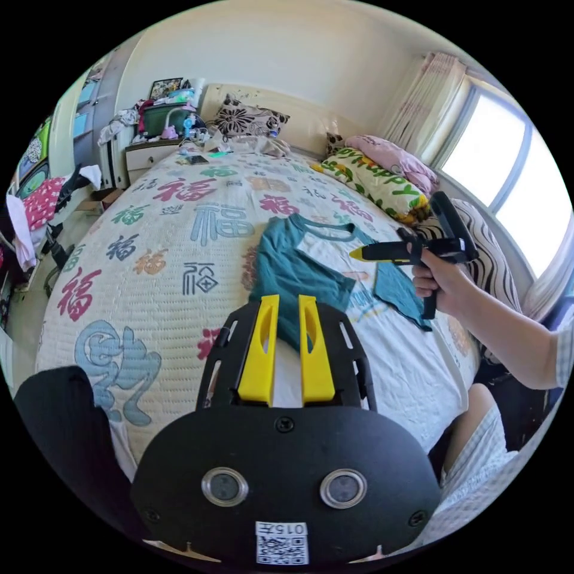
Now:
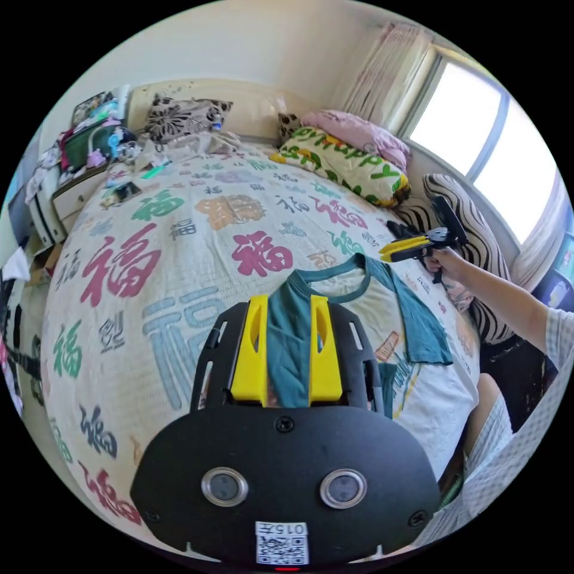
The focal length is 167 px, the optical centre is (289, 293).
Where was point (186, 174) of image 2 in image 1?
[243, 162]
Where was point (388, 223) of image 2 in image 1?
[399, 230]
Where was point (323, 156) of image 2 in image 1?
[356, 172]
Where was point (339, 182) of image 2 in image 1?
[365, 195]
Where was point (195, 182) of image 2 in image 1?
[248, 167]
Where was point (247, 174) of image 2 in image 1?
[288, 172]
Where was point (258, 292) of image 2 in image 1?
[267, 217]
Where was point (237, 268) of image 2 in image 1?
[260, 206]
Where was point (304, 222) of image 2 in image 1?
[317, 202]
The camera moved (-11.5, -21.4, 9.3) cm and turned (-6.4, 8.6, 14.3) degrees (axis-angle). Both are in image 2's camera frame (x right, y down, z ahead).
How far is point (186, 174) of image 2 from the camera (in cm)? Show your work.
Match in image 1: (243, 162)
Lens distortion: too large to triangulate
Estimated depth ≈ 49.4 cm
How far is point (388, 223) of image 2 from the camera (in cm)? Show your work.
Match in image 1: (399, 230)
Lens distortion: too large to triangulate
Estimated depth ≈ 67.3 cm
